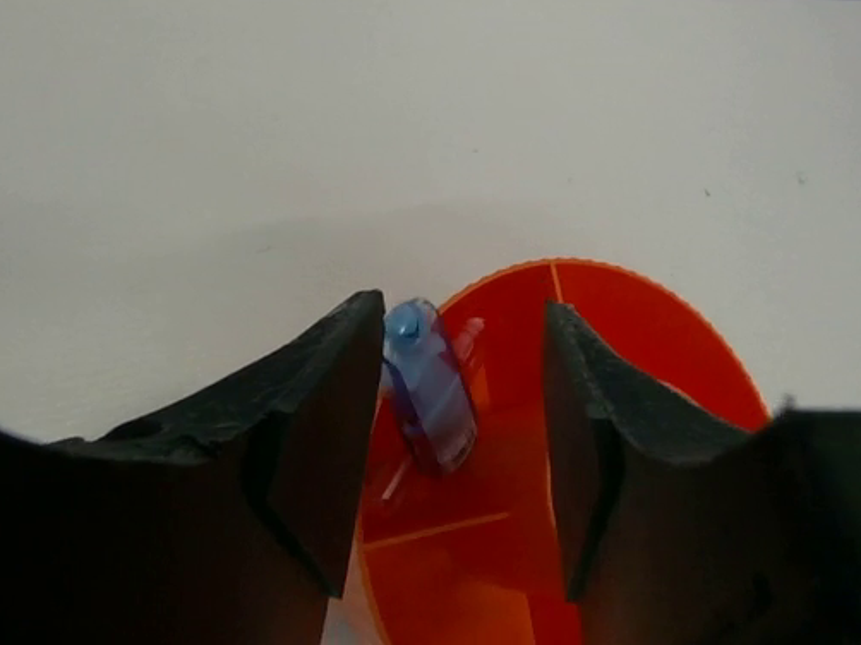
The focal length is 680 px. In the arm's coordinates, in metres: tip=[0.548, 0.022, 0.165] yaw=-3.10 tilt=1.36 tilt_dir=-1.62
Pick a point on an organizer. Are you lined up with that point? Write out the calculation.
Organizer: pixel (674, 338)
Where the gripper would land if lowered vertically: (425, 347)
Error right in the image ≈ 0.104 m
Error up in the image ≈ 0.026 m
Image right, in the arm's axes = (cos(yaw), sin(yaw)) = (cos(-3.10), sin(-3.10)) = (-0.999, -0.042)
Image up, in the arm's axes = (-sin(yaw), cos(yaw)) = (0.042, -0.999)
Move = error right * image right + error up * image up = 0.104 * (-0.999, -0.042) + 0.026 * (0.042, -0.999) = (-0.103, -0.030) m
Target = tip + move = (0.548, 0.022) + (-0.103, -0.030) = (0.445, -0.008) m
Distance to move = sqrt((-0.103)^2 + (-0.030)^2) = 0.107 m
Lined up (within 0.02 m)? 0.107 >= 0.02, so no
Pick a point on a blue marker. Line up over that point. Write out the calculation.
Blue marker: pixel (429, 381)
Where the gripper would land if lowered vertically: (425, 347)
Error right in the image ≈ 0.005 m
Error up in the image ≈ -0.006 m
Image right, in the arm's axes = (cos(yaw), sin(yaw)) = (cos(-3.10), sin(-3.10)) = (-0.999, -0.042)
Image up, in the arm's axes = (-sin(yaw), cos(yaw)) = (0.042, -0.999)
Move = error right * image right + error up * image up = 0.005 * (-0.999, -0.042) + (-0.006) * (0.042, -0.999) = (-0.005, 0.006) m
Target = tip + move = (0.548, 0.022) + (-0.005, 0.006) = (0.543, 0.028) m
Distance to move = sqrt((-0.005)^2 + 0.006^2) = 0.008 m
Lined up to begin with (within 0.02 m)? 0.008 < 0.02, so yes
